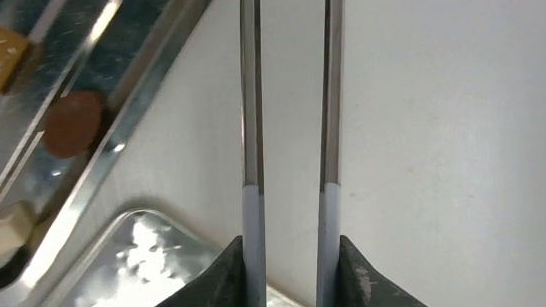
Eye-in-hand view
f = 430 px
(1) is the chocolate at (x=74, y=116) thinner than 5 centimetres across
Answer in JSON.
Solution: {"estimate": true}
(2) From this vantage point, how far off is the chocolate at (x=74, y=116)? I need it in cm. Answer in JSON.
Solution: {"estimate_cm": 21.8}
